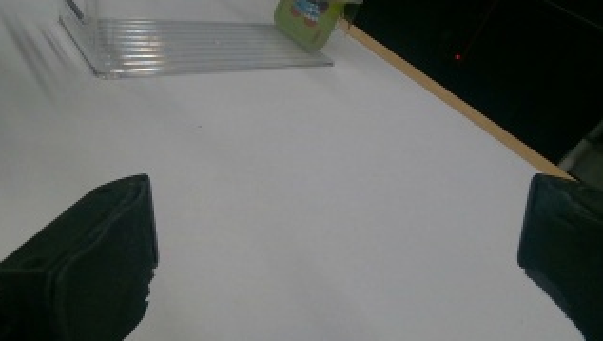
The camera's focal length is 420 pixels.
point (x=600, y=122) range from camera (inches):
56
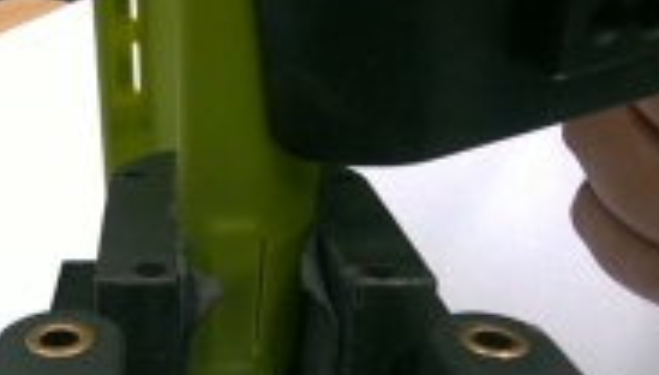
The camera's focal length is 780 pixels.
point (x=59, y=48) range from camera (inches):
20
